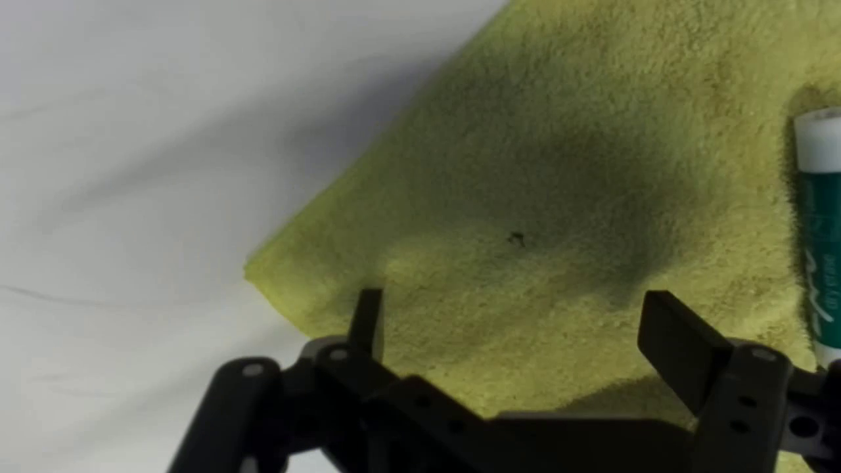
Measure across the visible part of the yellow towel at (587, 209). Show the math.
True span: about 17.1 cm
Opposite edges: (305, 209), (795, 209)
Span in pixels = 795 - 305 = 490 px
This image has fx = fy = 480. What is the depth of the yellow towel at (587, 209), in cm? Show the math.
Depth = focal length * true span / span in pixels = 480 * 17.1 / 490 = 16.8 cm
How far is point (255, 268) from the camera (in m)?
0.168
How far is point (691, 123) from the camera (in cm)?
15.9
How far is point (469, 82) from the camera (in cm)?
15.3
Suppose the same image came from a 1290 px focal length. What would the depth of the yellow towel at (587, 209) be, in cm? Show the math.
Depth = focal length * true span / span in pixels = 1290 * 17.1 / 490 = 45.0 cm
